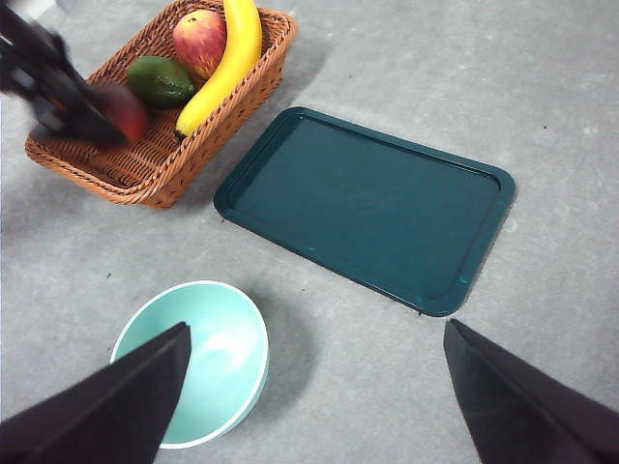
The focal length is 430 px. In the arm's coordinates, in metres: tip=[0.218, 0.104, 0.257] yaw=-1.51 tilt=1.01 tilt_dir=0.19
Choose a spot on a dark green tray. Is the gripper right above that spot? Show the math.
Dark green tray: at (367, 207)
Going straight down, the gripper lands: below the picture
Offset right in the picture: about 0.005 m
Offset up in the picture: about 0.218 m
Picture right, in the arm's axes = (cos(yaw), sin(yaw)) = (cos(-1.51), sin(-1.51)) = (0.061, -0.998)
Picture up, in the arm's axes = (-sin(yaw), cos(yaw)) = (0.998, 0.061)
Move = offset right * picture right + offset up * picture up = 0.005 * (0.061, -0.998) + 0.218 * (0.998, 0.061) = (0.218, 0.008) m
Target = tip + move = (0.218, 0.104) + (0.218, 0.008) = (0.436, 0.112) m
Distance to move = sqrt(0.218^2 + 0.008^2) = 0.218 m
Lined up (within 0.02 m)? 0.218 >= 0.02, so no
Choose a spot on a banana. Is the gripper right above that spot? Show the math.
Banana: at (221, 68)
Going straight down, the gripper lands: below the picture
Offset right in the picture: about -0.139 m
Offset up in the picture: about 0.381 m
Picture right, in the arm's axes = (cos(yaw), sin(yaw)) = (cos(-1.51), sin(-1.51)) = (0.061, -0.998)
Picture up, in the arm's axes = (-sin(yaw), cos(yaw)) = (0.998, 0.061)
Move = offset right * picture right + offset up * picture up = -0.139 * (0.061, -0.998) + 0.381 * (0.998, 0.061) = (0.372, 0.162) m
Target = tip + move = (0.218, 0.104) + (0.372, 0.162) = (0.590, 0.266) m
Distance to move = sqrt(0.372^2 + 0.162^2) = 0.406 m
Lined up (within 0.02 m)? 0.406 >= 0.02, so no
